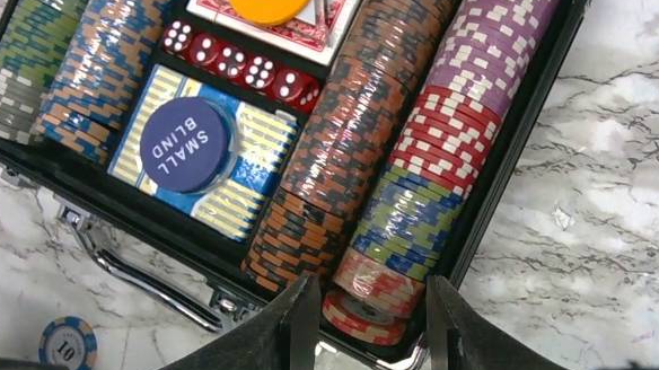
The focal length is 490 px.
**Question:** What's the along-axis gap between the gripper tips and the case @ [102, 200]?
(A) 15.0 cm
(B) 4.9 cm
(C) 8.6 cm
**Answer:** (C) 8.6 cm

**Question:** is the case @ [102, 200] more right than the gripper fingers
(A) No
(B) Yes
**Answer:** (A) No

